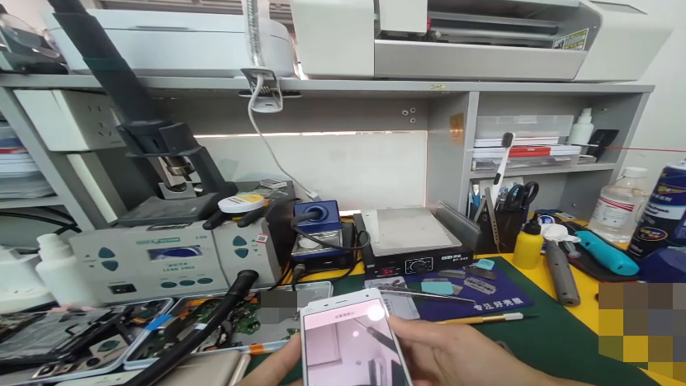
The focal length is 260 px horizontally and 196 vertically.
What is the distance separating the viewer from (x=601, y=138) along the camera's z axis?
40.7cm

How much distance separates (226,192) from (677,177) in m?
0.619

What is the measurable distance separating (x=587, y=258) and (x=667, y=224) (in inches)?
4.93

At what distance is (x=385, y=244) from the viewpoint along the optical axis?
0.382 metres

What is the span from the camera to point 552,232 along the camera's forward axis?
1.257ft

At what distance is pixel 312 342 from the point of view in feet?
0.678

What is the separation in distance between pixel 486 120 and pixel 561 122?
0.456 ft

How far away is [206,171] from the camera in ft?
1.284

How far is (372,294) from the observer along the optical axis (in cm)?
23.2

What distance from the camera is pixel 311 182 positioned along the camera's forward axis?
1.921 feet

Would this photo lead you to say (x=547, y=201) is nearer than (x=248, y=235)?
No

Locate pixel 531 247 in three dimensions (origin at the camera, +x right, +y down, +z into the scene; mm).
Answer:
(275, 108, 338)

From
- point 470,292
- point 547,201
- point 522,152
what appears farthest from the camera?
point 547,201

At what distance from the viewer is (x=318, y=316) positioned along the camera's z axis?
223 mm

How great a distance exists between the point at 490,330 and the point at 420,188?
399mm

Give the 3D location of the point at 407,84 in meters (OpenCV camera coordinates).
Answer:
(0.088, -0.191, 0.339)

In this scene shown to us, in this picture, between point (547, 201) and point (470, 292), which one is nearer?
point (470, 292)

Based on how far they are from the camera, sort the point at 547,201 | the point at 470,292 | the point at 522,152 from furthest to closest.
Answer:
the point at 547,201 → the point at 522,152 → the point at 470,292

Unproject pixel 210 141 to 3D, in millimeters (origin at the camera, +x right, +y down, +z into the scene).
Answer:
(-236, -128, 561)

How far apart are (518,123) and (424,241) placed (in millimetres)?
288

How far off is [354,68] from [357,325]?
359mm

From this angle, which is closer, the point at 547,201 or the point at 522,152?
the point at 522,152

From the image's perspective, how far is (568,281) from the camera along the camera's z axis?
28.1cm
